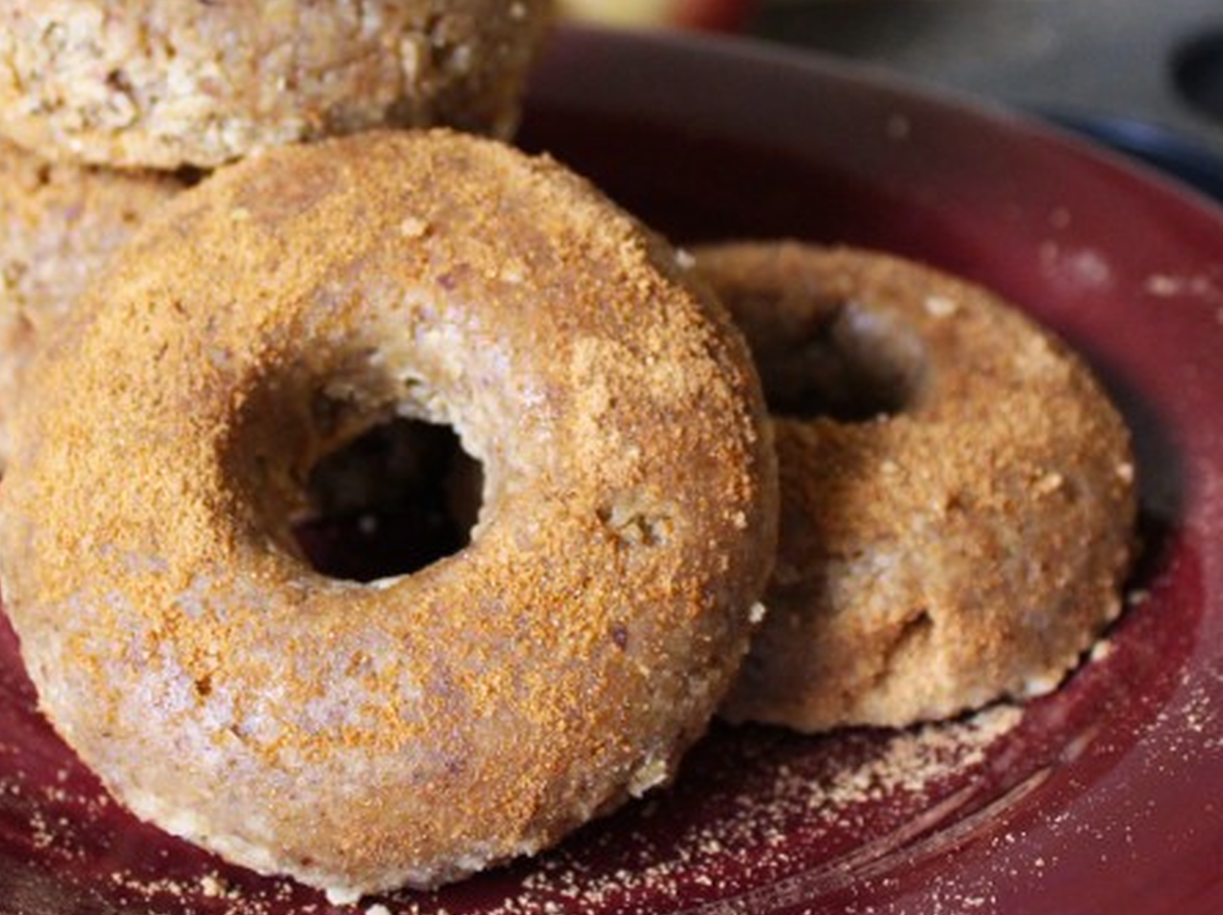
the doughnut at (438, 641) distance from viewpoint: 322 mm
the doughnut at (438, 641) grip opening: 79 mm
